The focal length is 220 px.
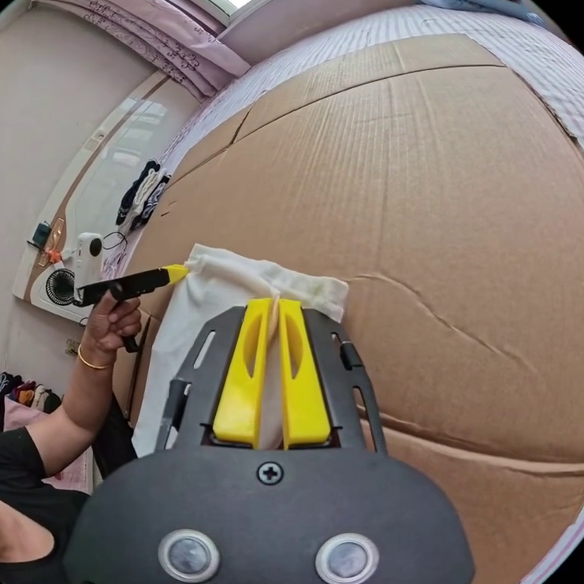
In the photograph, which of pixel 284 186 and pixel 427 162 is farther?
pixel 284 186

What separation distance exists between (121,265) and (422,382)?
2.260m

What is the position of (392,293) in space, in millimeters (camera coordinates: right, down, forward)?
(143, 1, 300)

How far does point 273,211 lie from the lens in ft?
1.763

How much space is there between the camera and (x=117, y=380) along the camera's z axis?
32.68 inches

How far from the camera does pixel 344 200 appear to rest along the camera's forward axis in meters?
0.414

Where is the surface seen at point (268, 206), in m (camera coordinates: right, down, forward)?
(-0.059, -0.226, 0.558)

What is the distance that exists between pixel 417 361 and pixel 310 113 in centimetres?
82.1

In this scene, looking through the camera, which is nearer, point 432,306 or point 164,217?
point 432,306

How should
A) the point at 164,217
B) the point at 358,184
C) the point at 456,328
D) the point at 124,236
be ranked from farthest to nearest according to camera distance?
the point at 124,236, the point at 164,217, the point at 358,184, the point at 456,328

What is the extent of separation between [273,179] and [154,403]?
29.57 inches

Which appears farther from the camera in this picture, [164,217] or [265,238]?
[164,217]

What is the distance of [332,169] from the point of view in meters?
0.469

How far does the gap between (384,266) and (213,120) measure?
229.8cm

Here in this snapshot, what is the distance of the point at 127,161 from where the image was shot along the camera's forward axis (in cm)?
209.0

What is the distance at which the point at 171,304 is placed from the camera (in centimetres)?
61.4

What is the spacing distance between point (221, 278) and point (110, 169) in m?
2.996

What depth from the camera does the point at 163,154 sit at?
2.398 metres

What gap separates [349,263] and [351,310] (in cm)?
8.1

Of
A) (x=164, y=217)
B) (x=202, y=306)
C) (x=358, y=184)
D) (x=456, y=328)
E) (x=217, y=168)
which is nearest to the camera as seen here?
(x=456, y=328)

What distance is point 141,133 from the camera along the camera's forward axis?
2.154 m

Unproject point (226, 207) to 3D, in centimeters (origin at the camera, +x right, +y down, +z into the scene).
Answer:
(-21.8, -29.0, 70.6)

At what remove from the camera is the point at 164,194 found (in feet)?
5.033
